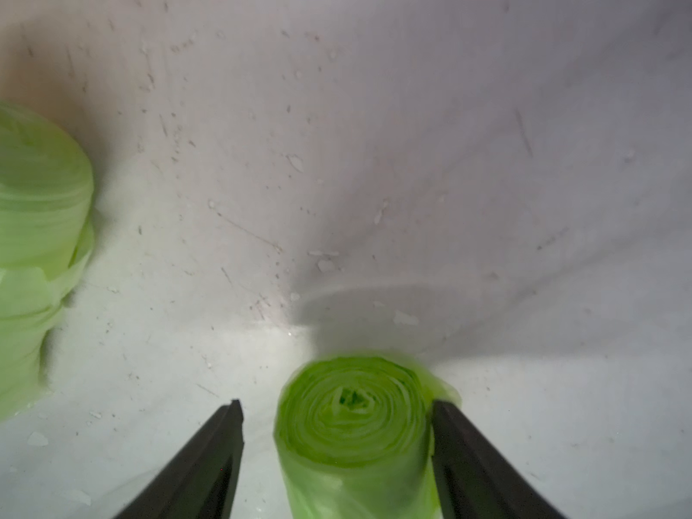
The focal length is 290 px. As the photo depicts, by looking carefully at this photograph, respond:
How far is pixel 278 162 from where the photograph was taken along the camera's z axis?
0.099 meters

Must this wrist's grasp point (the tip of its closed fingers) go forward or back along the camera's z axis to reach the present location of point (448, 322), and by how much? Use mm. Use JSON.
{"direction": "forward", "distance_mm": 18}

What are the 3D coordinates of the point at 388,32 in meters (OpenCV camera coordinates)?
(0.012, -0.062, 0.084)

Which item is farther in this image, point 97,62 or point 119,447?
point 119,447

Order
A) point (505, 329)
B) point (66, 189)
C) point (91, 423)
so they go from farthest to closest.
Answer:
point (91, 423) → point (505, 329) → point (66, 189)

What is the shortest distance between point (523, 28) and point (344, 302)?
96 millimetres

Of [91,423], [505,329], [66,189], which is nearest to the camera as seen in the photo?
[66,189]

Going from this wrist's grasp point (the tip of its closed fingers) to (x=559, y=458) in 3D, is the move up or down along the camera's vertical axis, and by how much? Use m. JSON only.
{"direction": "down", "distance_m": 0.031}

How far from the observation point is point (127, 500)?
0.581 ft

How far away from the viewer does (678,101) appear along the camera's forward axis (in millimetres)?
84

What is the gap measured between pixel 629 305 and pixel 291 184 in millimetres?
123

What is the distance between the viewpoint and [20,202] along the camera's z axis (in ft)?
0.251

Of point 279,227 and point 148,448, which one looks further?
point 148,448

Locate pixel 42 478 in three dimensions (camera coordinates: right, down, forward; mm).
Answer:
(-197, 133, 182)

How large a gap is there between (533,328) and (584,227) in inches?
1.46

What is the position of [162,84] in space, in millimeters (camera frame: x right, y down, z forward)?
(-62, -55, 94)

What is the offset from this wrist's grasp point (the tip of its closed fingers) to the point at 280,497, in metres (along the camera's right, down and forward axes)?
(-0.032, 0.072, 0.063)

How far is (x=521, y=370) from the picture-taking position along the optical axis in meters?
0.118

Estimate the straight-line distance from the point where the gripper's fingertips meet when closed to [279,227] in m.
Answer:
0.065

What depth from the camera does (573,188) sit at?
0.095 m

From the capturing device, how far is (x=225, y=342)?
0.418 ft

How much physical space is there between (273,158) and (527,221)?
0.287 feet

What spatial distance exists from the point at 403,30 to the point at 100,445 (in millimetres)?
238

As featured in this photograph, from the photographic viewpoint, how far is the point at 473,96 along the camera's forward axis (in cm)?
8.8

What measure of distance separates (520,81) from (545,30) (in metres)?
0.012

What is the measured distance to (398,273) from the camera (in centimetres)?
10.9
